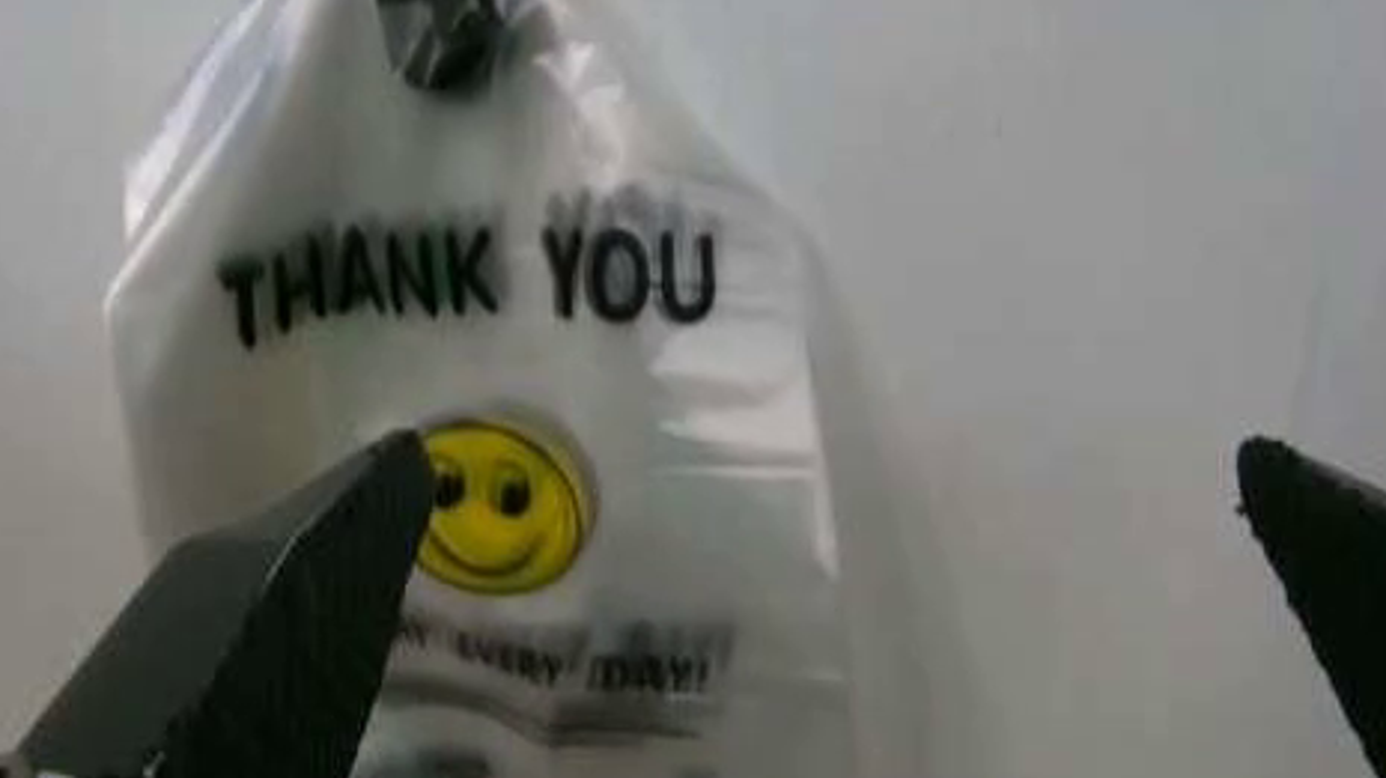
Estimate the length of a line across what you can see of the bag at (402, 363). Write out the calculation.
Real size ≈ 29.0 cm
Opposite edges: (122, 393), (809, 321)
Size in the image = √((809 - 122)² + (393 - 321)²) = 691 px
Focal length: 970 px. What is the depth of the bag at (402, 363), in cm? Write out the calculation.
Depth = focal length × real size / size in the image = 970 × 29.0 / 691 = 40.7 cm
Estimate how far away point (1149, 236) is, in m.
0.44
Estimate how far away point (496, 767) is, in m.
0.48
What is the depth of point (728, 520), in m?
0.42
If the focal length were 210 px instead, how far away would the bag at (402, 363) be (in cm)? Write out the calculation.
Depth = focal length × real size / size in the image = 210 × 29.0 / 691 = 8.8 cm
